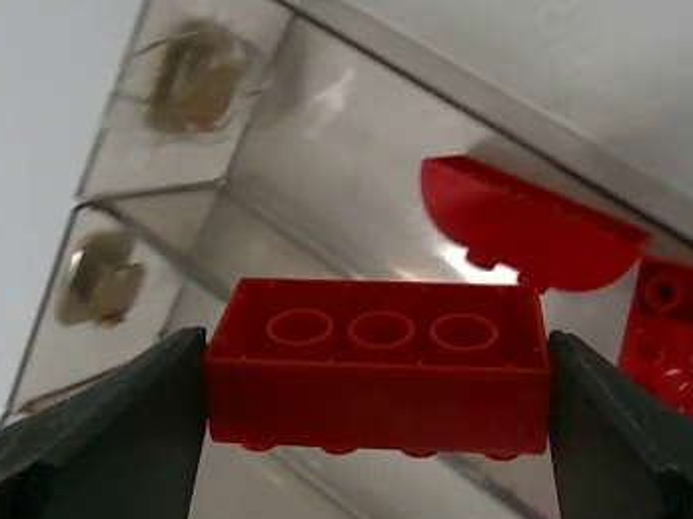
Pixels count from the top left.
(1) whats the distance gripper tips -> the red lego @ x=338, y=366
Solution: 0.7 in
